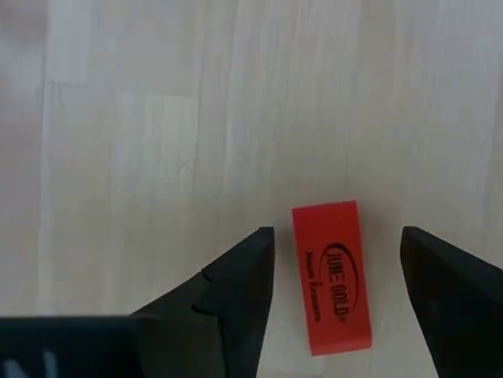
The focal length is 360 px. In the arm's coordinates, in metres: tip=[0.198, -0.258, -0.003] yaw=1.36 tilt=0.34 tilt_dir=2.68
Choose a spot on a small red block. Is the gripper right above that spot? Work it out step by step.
Small red block: at (327, 225)
Spot straight below the gripper: (334, 244)
Gap right in the picture ≈ -0.002 m
Gap up in the picture ≈ 0.006 m
Picture right, in the arm's axes = (cos(yaw), sin(yaw)) = (cos(1.36), sin(1.36)) = (0.209, 0.978)
Picture up, in the arm's axes = (-sin(yaw), cos(yaw)) = (-0.978, 0.209)
Move = gap right · picture right + gap up · picture up = -0.002 · (0.209, 0.978) + 0.006 · (-0.978, 0.209) = (-0.006, -0.001) m
New position = tip + move = (0.198, -0.258) + (-0.006, -0.001) = (0.192, -0.259) m
Length of the move = √((-0.006)² + (-0.001)²) = 0.006 m
Lined up (within 0.02 m)? 0.006 < 0.02, so yes
